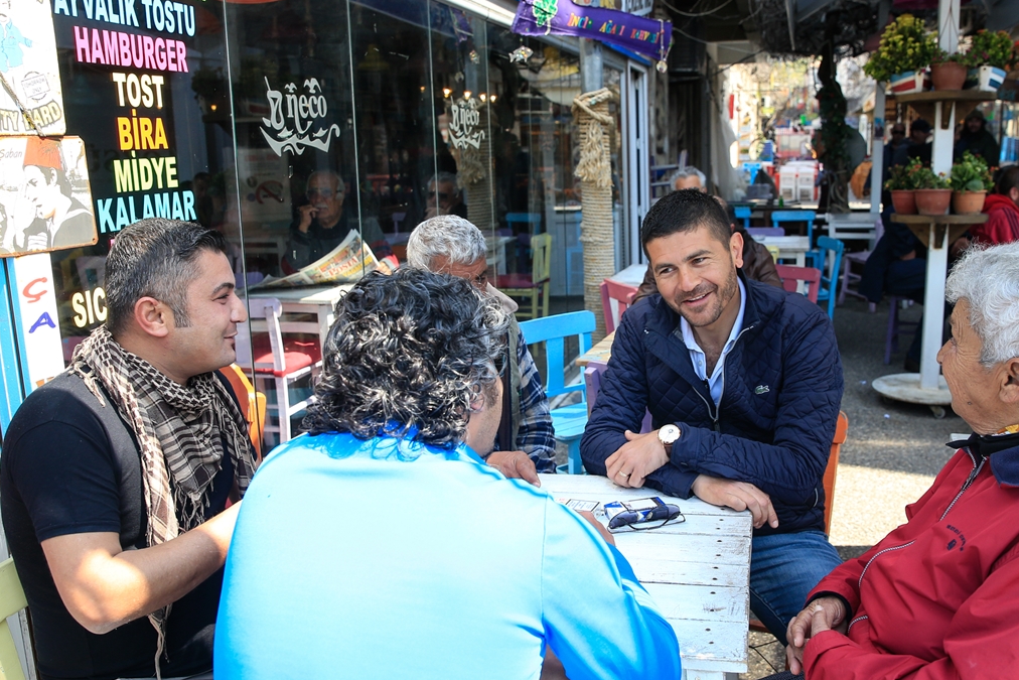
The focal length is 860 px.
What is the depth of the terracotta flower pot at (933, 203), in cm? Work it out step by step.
Opposite edges: (914, 199), (950, 199)
True size ≈ 23.2 cm
Size in pixels = 950 - 914 = 36 px
Depth = focal length × true size / size in pixels = 860 × 23.2 / 36 = 554.2 cm
